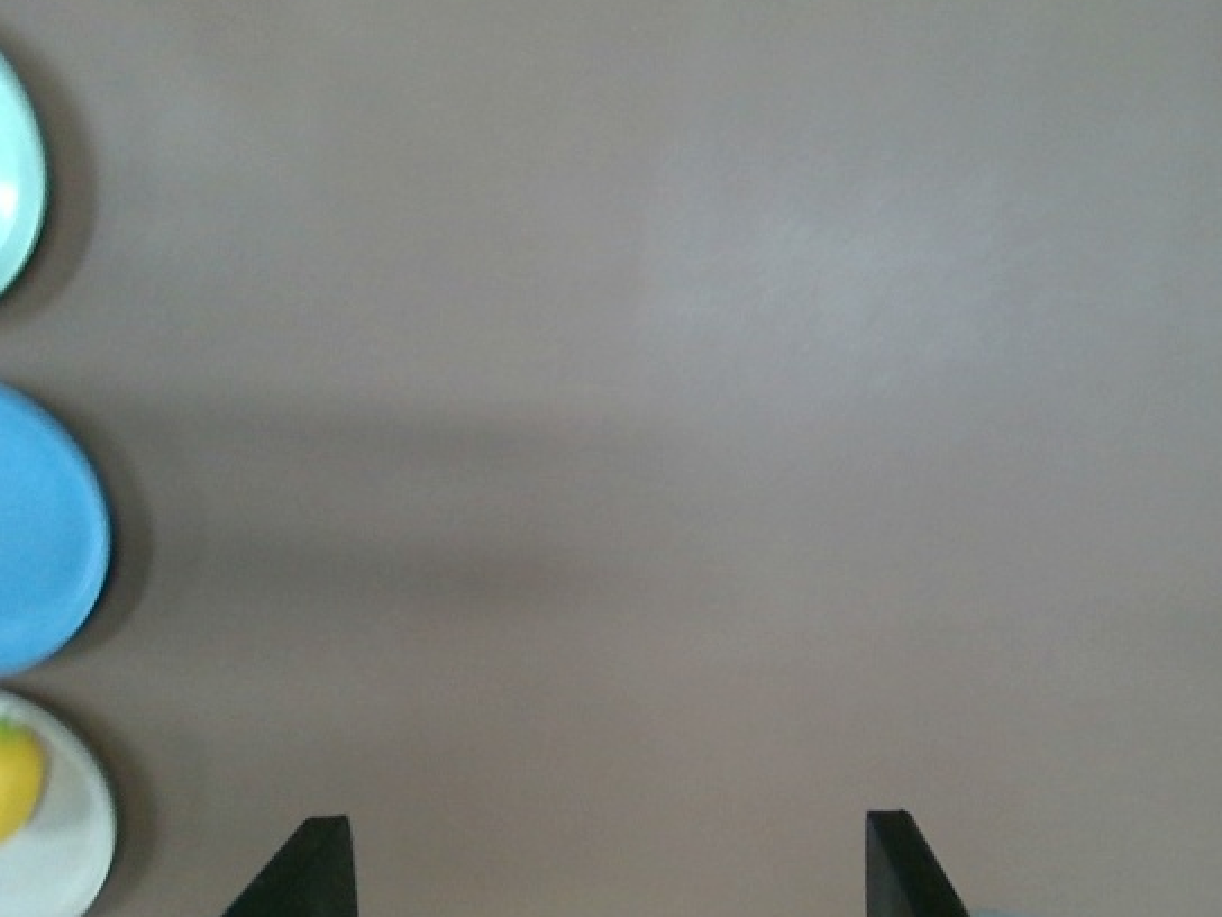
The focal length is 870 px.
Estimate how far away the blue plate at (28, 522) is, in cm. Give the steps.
Physical span: about 17.7 cm
Opposite edges: (28, 401), (28, 666)
Span in the image = 666 - 401 = 265 px
Depth = focal length * physical span / span in the image = 870 * 17.7 / 265 = 58.1 cm
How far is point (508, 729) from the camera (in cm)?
61.5
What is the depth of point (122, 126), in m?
0.54
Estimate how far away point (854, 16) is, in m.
0.53
